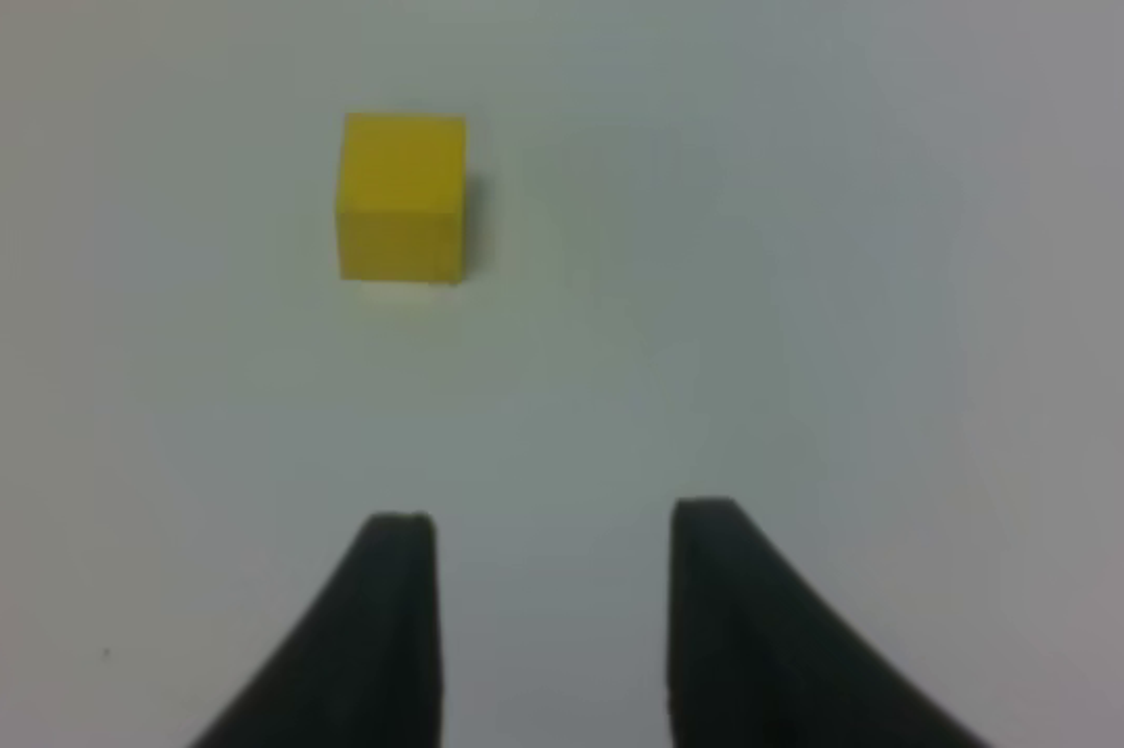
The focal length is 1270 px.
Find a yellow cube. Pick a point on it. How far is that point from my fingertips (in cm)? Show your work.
Where the fingertips would meet: at (525, 565), depth ≈ 12.0 cm
Yellow cube: at (400, 182), depth ≈ 39.6 cm
Ahead = object depth - fingertip depth = 39.6 - 12.0 = 27.6 cm
Right of the fingertips ≈ -3.4 cm
Down from the fingertips ≈ -5.0 cm
Distance = √(ahead² + right² + down²) = √(27.6² + (-3.4)² + (-5.0)²) = 28.3 cm
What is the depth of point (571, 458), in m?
0.386
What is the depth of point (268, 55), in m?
0.479
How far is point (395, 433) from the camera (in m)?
0.387
